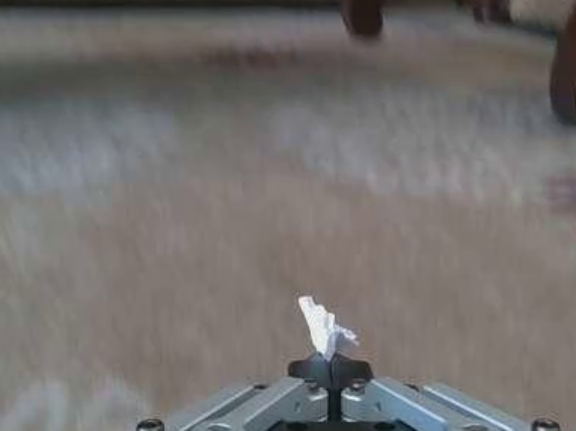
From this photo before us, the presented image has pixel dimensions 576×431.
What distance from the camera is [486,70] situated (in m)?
1.09

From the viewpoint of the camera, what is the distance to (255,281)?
0.43 metres

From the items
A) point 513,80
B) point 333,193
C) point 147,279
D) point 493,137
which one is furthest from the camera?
point 513,80

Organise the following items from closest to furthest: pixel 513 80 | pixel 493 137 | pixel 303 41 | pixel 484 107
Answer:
1. pixel 493 137
2. pixel 484 107
3. pixel 513 80
4. pixel 303 41

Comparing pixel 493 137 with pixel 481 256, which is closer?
pixel 481 256

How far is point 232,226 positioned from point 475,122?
1.440 feet

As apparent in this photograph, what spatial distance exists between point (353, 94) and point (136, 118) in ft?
1.10

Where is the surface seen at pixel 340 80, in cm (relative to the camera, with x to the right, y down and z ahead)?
(8.6, -22.1, 97.2)

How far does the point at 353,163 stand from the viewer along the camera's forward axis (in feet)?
2.13

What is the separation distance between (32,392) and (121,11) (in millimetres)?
1388

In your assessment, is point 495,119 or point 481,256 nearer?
point 481,256

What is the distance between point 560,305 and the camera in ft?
1.37

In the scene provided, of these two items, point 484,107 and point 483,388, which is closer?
point 483,388

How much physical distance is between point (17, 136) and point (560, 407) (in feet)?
2.03

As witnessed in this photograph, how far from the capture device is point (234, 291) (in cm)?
41.9

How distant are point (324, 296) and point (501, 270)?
14.7 cm

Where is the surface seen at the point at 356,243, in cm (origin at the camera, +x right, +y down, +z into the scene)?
(5.7, 2.3, 49.0)

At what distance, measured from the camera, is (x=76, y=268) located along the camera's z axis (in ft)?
1.44

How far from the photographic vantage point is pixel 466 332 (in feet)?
1.27

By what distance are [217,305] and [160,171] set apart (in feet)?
0.81

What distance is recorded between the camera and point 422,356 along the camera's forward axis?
0.36 metres

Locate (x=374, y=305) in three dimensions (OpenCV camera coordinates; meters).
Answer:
(0.061, 0.063, 0.412)

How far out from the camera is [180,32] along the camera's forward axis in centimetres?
130.8
